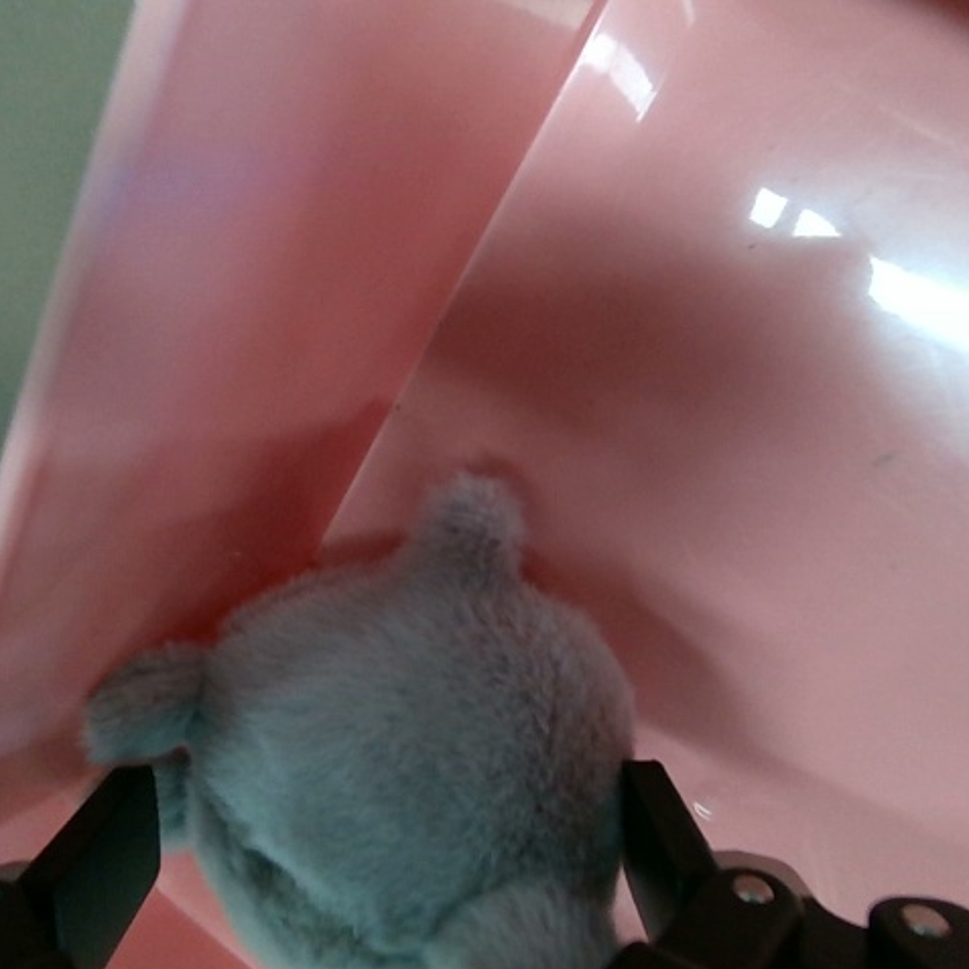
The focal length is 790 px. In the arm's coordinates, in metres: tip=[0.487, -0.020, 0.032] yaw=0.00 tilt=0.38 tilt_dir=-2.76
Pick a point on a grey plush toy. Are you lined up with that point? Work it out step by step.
Grey plush toy: pixel (386, 781)
Spot straight below the gripper: (390, 776)
Gap right in the image ≈ 0.013 m
Gap up in the image ≈ 0.021 m
Image right, in the arm's axes = (cos(yaw), sin(yaw)) = (cos(0.00), sin(0.00)) = (1.000, 0.000)
Image up, in the arm's axes = (-sin(yaw), cos(yaw)) = (0.000, 1.000)
Move = gap right * image right + gap up * image up = 0.013 * (1.000, 0.000) + 0.021 * (0.000, 1.000) = (0.013, 0.021) m
Target = tip + move = (0.487, -0.020) + (0.013, 0.021) = (0.500, 0.001) m
Distance to move = sqrt(0.013^2 + 0.021^2) = 0.025 m
Lined up (within 0.02 m)? 0.025 >= 0.02, so no
